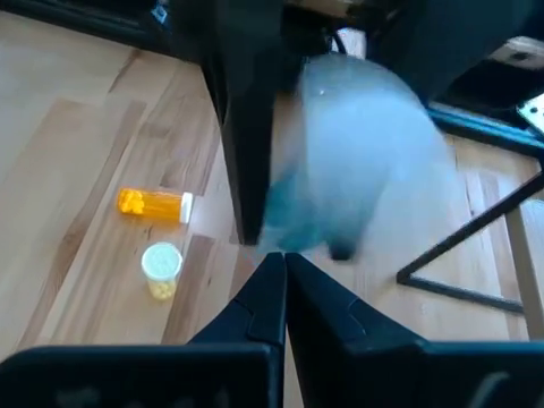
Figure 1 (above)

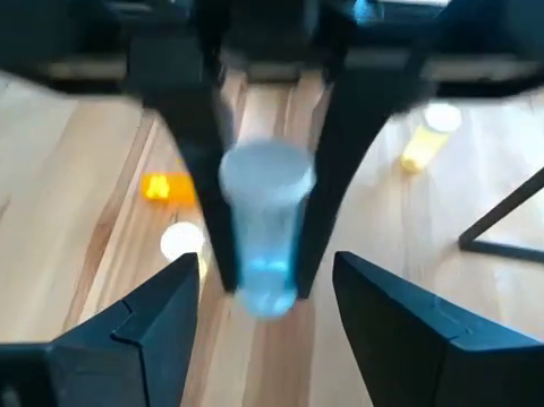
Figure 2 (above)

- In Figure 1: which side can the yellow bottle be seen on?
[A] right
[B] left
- B
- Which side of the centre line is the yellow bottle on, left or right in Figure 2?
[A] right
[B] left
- A
